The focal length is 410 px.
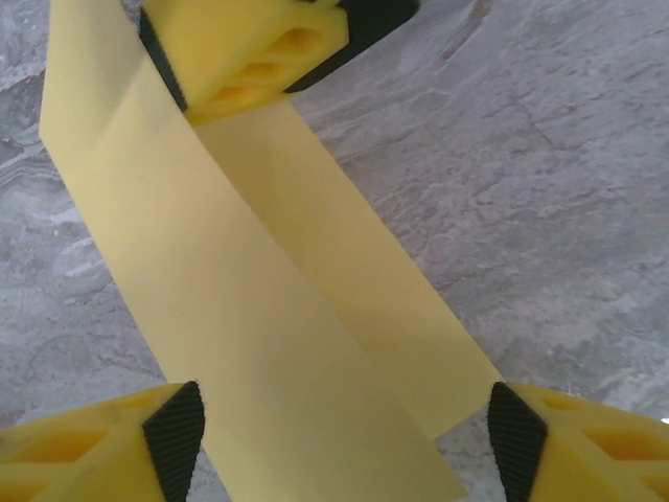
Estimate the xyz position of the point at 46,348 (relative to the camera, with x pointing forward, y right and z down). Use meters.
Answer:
(0.165, -0.119, 0.039)

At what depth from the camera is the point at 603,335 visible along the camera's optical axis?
0.112 m

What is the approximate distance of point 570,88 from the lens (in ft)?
0.402

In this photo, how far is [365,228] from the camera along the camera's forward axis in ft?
0.442

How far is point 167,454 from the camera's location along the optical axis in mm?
76

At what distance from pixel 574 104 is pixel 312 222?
0.089 metres

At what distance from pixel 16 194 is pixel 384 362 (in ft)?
0.580

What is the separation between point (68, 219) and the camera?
0.170m

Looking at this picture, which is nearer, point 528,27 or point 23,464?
point 23,464

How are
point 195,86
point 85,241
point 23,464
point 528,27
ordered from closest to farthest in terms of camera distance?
point 23,464 → point 195,86 → point 528,27 → point 85,241

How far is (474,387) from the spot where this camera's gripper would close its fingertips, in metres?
0.047

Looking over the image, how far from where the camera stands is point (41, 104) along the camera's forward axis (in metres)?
0.183

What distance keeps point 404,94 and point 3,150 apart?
0.183m

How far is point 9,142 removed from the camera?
0.609 feet

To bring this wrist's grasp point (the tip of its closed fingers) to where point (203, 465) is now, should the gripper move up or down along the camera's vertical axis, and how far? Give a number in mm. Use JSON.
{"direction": "down", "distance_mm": 39}

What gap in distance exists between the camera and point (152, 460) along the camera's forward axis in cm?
7.0

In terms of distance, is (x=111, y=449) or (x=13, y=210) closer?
(x=111, y=449)

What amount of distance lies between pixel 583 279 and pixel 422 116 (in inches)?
2.74

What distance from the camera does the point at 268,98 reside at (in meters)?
0.098

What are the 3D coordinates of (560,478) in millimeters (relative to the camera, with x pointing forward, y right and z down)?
(64, 35, 36)

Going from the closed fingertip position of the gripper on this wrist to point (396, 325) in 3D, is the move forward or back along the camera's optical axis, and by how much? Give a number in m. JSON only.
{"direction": "forward", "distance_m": 0.035}

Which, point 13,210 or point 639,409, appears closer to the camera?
point 639,409

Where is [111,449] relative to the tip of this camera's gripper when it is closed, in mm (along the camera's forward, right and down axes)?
(-32, -36, -5)

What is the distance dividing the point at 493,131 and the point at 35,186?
189mm

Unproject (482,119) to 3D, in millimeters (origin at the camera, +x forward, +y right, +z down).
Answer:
(129, 45, -42)

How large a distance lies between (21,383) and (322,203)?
14.6 centimetres

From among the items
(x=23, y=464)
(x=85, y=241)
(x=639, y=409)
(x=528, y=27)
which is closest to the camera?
(x=23, y=464)
